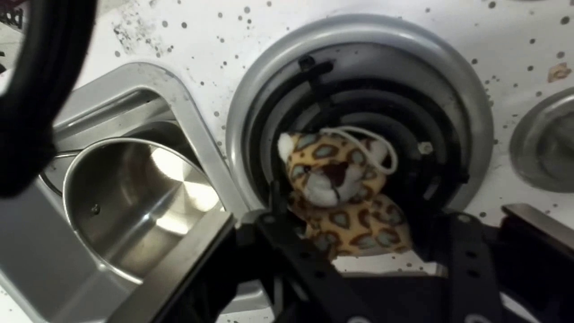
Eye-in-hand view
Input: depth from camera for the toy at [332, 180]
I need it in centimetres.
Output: I'd say 13.9 centimetres.
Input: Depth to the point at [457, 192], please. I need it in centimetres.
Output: Around 15.8 centimetres.
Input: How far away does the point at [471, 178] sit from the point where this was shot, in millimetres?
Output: Somewhere near 156 millimetres.
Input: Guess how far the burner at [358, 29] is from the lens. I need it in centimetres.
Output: I'd say 14.1 centimetres.
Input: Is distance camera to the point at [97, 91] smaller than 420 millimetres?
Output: yes
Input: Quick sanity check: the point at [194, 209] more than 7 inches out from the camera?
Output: yes
